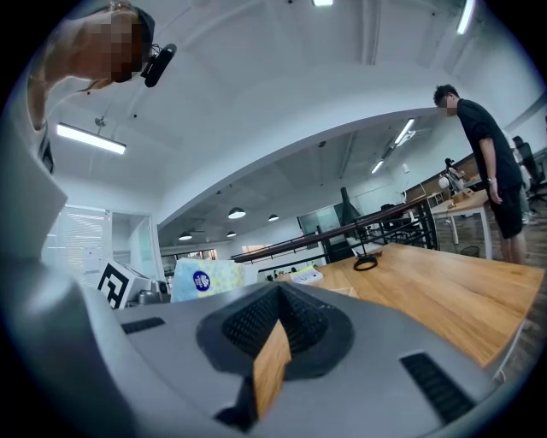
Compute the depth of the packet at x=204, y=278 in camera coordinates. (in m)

The camera is 0.12 meters from the packet at x=204, y=278.

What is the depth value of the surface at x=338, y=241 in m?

Close to 6.88 meters.

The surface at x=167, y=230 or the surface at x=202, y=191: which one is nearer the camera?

The surface at x=202, y=191 is in front.

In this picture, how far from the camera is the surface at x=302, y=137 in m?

Roughly 1.42 meters from the viewpoint.

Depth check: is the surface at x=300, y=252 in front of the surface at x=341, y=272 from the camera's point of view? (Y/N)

N

